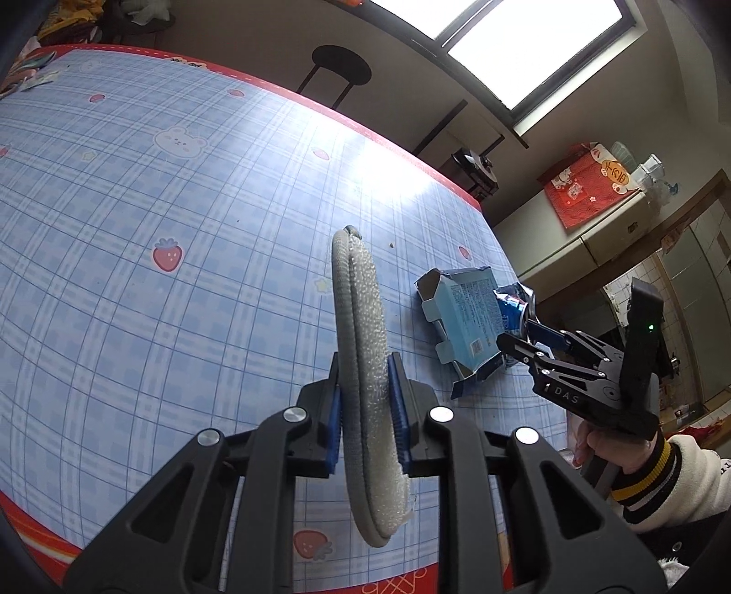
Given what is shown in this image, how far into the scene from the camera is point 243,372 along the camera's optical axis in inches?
6.66

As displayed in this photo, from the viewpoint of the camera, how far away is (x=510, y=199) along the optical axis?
1696mm

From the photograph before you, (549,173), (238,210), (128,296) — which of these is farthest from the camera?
(549,173)

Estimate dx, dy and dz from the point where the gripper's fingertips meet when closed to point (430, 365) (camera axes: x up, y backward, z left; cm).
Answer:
(-3.7, -13.9, -6.3)

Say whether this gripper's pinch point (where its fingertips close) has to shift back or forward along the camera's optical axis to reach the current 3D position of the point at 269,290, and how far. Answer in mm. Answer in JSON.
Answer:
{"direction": "forward", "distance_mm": 80}

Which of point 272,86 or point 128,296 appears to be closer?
point 128,296

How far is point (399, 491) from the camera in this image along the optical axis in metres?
0.094

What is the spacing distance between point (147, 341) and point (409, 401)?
164 mm

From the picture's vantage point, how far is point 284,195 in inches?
10.53

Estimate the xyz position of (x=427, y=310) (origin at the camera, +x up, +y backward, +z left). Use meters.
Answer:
(-0.017, -0.270, -0.059)

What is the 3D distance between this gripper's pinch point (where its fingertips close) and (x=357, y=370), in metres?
0.035

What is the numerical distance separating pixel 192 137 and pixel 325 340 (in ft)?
0.862

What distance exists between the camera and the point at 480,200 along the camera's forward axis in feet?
3.912

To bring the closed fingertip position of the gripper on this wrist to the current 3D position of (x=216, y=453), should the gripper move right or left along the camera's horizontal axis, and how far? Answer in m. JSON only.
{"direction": "left", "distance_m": 0.038}

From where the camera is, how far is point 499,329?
0.334 meters

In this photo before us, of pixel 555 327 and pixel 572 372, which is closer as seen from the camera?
pixel 572 372

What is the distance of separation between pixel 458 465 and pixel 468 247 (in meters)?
0.440

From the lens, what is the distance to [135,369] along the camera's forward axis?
125 millimetres

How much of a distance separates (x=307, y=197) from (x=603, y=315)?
3.439m

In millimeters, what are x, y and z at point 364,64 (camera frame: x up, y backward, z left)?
(830, -771, 11)

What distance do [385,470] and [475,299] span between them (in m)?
0.271

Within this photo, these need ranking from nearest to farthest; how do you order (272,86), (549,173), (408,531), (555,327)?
(408,531) < (272,86) < (549,173) < (555,327)

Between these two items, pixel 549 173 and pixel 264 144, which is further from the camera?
pixel 549 173

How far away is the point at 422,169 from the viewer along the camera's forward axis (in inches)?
20.18

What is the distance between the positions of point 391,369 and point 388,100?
135.2 cm

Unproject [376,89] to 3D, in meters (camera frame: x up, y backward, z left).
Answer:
(0.920, -1.029, -0.040)

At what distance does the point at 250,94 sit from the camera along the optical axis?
0.329m
